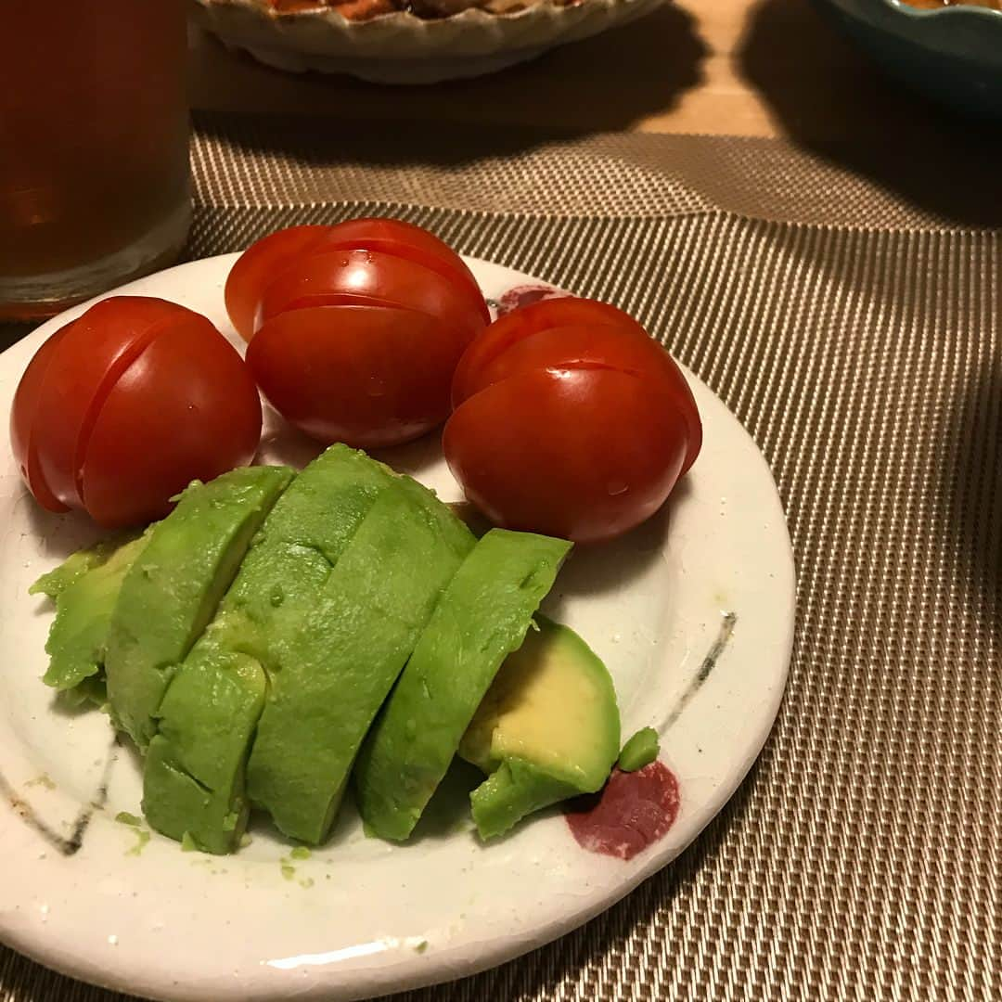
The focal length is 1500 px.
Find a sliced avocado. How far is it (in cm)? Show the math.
Position in the image: (249, 652)
Edges: (164, 833), (345, 448)
Size in pixels = sqrt((345 - 164)**2 + (833 - 448)**2) = 425 px
Actual size ~ 6.8 cm
Distance from the camera = focal length * actual size / size in pixels = 1500 * 6.8 / 425 = 24.0 cm
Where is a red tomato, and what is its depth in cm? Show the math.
Position in the image: (332, 240)
Edges: (229, 273), (454, 250)
Size in pixels = sqrt((454 - 229)**2 + (273 - 250)**2) = 226 px
Actual size ~ 4.7 cm
Distance from the camera = focal length * actual size / size in pixels = 1500 * 4.7 / 226 = 31.2 cm
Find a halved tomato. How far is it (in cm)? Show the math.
Position in the image: (569, 421)
Edges: (453, 399), (700, 443)
Size in pixels = sqrt((700 - 453)**2 + (443 - 399)**2) = 251 px
Actual size ~ 4.6 cm
Distance from the camera = focal length * actual size / size in pixels = 1500 * 4.6 / 251 = 27.5 cm
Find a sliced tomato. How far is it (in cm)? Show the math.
Position in the image: (132, 411)
Edges: (17, 459), (243, 363)
Size in pixels = sqrt((243 - 17)**2 + (459 - 363)**2) = 246 px
Actual size ~ 4.5 cm
Distance from the camera = focal length * actual size / size in pixels = 1500 * 4.5 / 246 = 27.4 cm
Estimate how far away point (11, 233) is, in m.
0.332
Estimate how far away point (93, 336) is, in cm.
27.7
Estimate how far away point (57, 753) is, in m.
0.251
